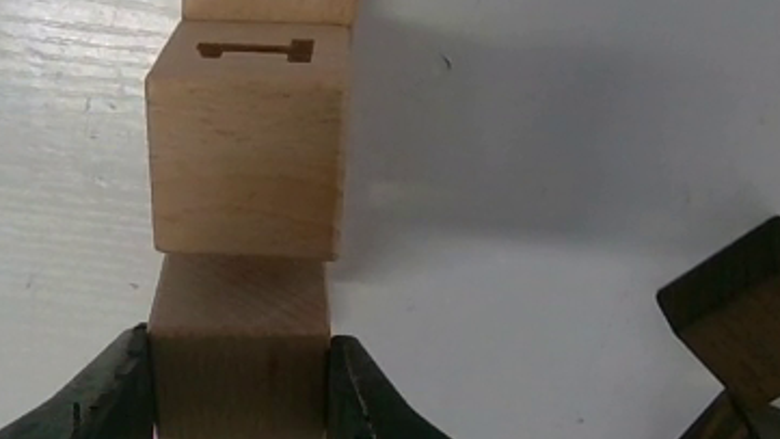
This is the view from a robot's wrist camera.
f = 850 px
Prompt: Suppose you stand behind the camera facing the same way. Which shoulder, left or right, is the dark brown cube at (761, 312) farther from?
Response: Left.

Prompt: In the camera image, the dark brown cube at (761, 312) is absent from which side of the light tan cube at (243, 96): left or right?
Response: Left.

